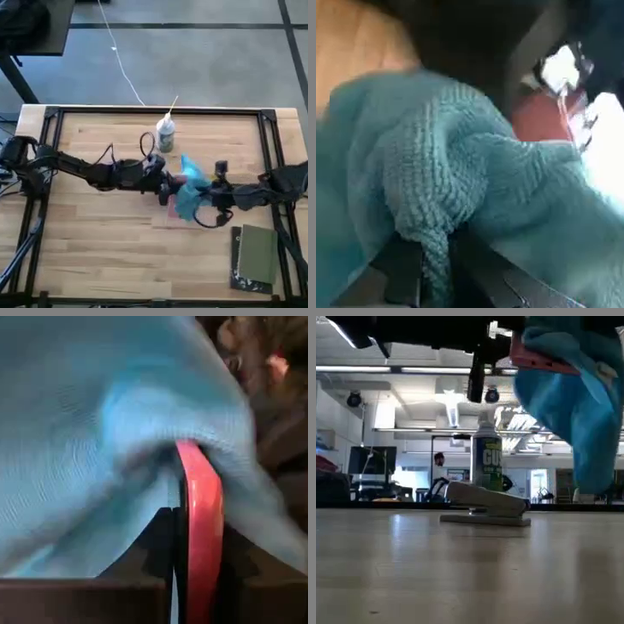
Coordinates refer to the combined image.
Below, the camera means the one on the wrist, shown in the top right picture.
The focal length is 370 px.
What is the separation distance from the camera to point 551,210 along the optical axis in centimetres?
10.7

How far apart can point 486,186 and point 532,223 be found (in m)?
0.02

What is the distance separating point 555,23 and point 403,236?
3.78 inches

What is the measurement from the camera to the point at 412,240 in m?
0.09

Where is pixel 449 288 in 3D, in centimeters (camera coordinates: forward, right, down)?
(8.1, -0.5, 3.0)

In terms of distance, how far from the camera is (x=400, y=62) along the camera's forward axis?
0.57 meters

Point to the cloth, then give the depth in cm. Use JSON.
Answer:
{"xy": [429, 239], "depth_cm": 8.7}

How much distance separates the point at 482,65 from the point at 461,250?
74 mm

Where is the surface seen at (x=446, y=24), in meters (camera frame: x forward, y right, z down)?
(0.136, -0.009, -0.047)

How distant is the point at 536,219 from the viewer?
0.348 feet

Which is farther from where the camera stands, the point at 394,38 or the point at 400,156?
the point at 394,38

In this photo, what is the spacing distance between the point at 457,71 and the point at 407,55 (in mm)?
484

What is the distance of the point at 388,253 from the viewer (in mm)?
78

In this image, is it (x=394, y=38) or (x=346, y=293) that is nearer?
(x=346, y=293)

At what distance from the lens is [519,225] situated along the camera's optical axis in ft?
0.34

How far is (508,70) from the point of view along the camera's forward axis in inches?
5.26

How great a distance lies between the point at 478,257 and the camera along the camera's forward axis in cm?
8.0
